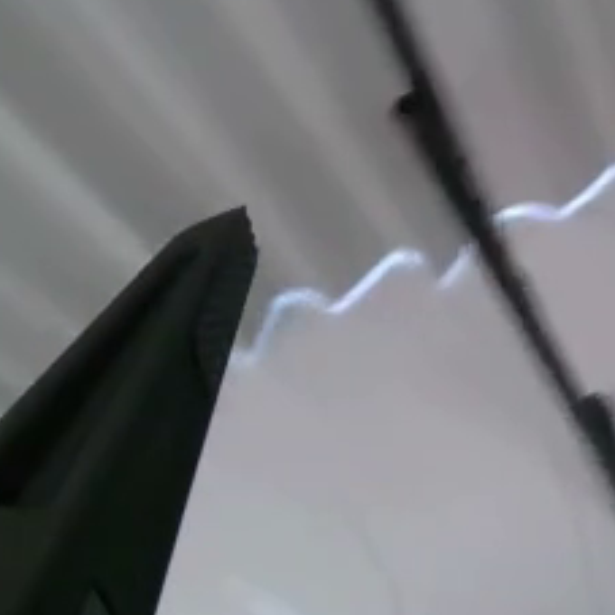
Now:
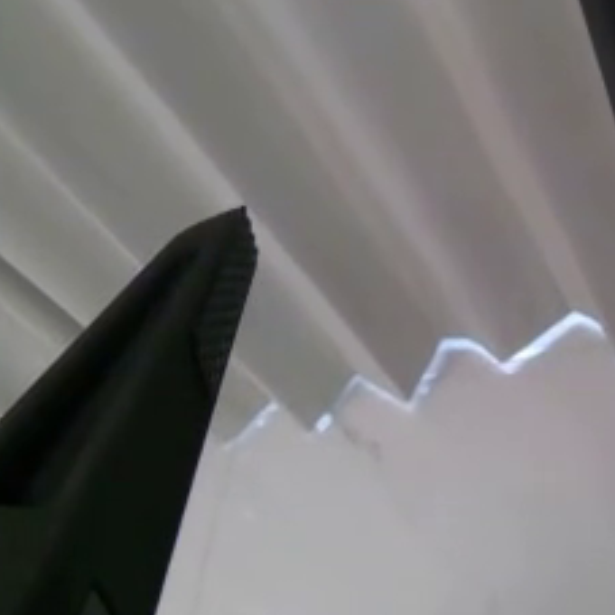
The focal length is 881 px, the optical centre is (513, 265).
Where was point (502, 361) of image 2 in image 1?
[334, 303]
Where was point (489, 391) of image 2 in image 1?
[327, 330]
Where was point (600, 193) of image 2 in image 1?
[398, 129]
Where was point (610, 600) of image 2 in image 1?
[458, 478]
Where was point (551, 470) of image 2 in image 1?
[393, 386]
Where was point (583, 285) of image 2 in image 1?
[398, 218]
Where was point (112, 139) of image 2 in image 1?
out of view
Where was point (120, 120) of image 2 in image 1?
out of view
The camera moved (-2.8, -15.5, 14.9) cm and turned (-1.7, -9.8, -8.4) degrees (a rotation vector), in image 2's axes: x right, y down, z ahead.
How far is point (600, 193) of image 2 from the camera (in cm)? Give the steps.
Match in image 1: (398, 129)
Lens distortion: small
Without the rotation = (398, 129) rotated by (1.7, 9.8, 8.4) degrees = (572, 99)
Disparity in y = 99 − 193 = -94 px
Pixels from centre = 99 − 265 = -166 px
Depth = (focal length × move down − pixels from centre × move ahead) / disparity = (881 × (-15.5) − (-166) × 14.9) / (-94) = (-13655.5 − (-2473.4)) / (-94) = -11182.1 / (-94) = 119.0 cm
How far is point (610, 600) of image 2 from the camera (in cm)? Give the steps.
Match in image 1: (458, 478)
Lens distortion: small
Without the rotation = (458, 478) rotated by (1.7, 9.8, 8.4) degrees = (580, 452)
Disparity in y = 452 − 600 = -148 px
Pixels from centre = 452 − 265 = 187 px
Depth = (focal length × move down − pixels from centre × move ahead) / disparity = (881 × (-15.5) − 187 × 14.9) / (-148) = (-13655.5 − 2786.3) / (-148) = -16441.8 / (-148) = 111.1 cm
